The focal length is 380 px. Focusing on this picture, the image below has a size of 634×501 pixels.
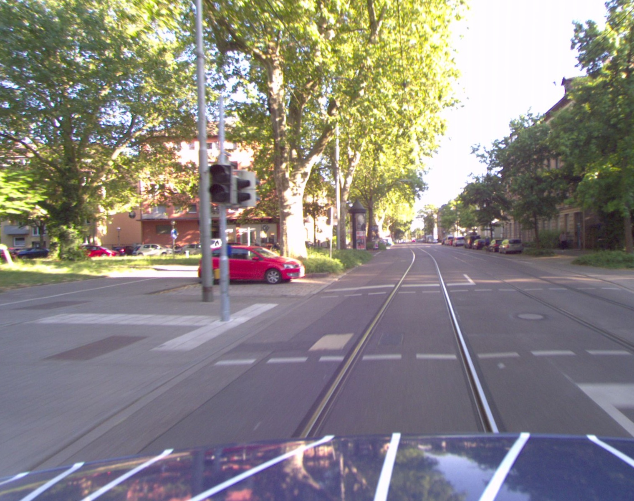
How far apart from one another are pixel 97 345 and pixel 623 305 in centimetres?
1023

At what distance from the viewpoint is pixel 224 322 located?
8.04 meters

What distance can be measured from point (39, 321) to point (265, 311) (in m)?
4.49

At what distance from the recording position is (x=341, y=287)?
1426 centimetres

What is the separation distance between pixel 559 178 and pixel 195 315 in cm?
2648

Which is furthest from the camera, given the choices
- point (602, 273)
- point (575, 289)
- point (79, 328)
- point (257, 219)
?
point (257, 219)

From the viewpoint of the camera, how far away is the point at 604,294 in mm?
8703

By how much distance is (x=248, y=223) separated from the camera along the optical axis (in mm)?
51306

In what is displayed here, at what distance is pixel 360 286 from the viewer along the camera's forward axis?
13881mm

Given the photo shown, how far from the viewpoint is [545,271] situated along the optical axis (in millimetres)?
14808

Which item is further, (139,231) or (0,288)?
(139,231)

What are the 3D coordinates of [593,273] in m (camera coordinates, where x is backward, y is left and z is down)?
(-13.36, -11.09, 0.94)

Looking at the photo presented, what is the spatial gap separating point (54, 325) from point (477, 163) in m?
45.5

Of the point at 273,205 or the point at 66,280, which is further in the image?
the point at 273,205

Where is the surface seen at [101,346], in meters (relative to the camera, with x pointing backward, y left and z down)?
(-7.23, 3.42, 1.58)

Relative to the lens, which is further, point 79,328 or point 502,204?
point 502,204

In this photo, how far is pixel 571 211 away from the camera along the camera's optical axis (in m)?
32.8

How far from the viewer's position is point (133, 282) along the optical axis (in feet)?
57.5

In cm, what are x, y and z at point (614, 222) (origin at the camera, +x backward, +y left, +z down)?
(-2459, -2237, -209)

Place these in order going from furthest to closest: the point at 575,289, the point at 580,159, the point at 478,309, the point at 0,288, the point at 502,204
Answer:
1. the point at 502,204
2. the point at 580,159
3. the point at 0,288
4. the point at 575,289
5. the point at 478,309

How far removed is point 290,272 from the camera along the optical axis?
573 inches

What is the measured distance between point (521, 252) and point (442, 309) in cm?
2644

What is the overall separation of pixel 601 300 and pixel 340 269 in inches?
471
